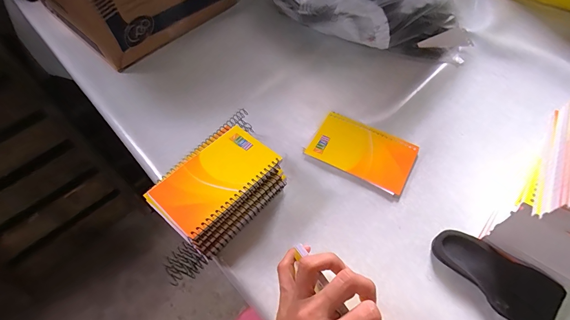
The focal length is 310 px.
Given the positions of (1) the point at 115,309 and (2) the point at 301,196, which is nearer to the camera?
(2) the point at 301,196

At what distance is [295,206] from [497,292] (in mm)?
224

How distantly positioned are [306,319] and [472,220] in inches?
9.47

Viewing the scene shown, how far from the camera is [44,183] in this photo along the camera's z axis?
3.464ft

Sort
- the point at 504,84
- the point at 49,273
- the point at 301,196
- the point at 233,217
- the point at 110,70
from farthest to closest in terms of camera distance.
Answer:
1. the point at 49,273
2. the point at 110,70
3. the point at 504,84
4. the point at 301,196
5. the point at 233,217

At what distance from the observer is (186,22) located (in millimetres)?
573

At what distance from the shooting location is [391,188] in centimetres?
38.4

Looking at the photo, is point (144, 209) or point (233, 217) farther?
point (144, 209)

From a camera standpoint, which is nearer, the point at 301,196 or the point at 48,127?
the point at 301,196

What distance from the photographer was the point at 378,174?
15.55 inches

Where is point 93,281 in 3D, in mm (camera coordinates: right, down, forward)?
(-706, 447, 1141)

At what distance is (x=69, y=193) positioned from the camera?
3.650 feet

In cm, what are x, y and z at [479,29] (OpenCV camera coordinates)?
(33.4, -22.3, 53.0)

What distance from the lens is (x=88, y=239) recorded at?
117.2cm

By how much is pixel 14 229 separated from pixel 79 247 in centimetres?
20.6

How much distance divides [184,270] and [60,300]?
1159 millimetres

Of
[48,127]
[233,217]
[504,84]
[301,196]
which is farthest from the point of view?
[48,127]

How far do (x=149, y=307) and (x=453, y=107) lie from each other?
1107 millimetres

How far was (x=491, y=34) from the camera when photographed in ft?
1.725

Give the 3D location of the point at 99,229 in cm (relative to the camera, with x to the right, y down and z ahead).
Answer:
(-71.7, 27.0, 119.5)

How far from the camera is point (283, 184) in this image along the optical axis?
38.4 centimetres

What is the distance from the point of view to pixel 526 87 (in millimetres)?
474

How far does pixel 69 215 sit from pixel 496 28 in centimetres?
136.9
